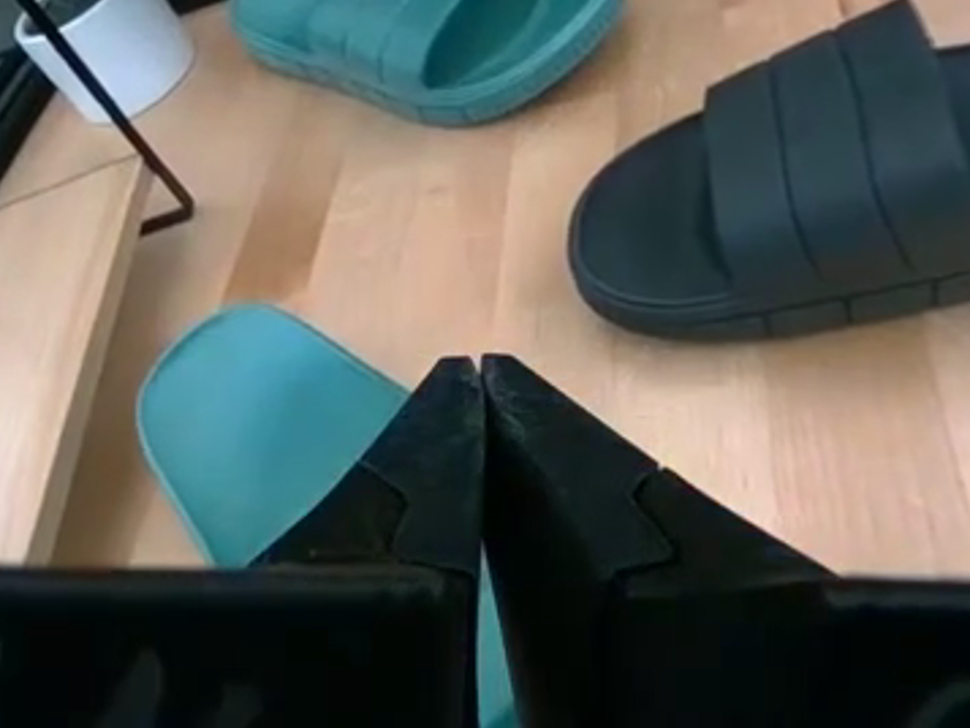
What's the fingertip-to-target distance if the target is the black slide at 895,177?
approximately 19.0 cm
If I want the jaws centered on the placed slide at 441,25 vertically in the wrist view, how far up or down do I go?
1.5 cm up
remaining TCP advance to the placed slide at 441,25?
approximately 33.5 cm
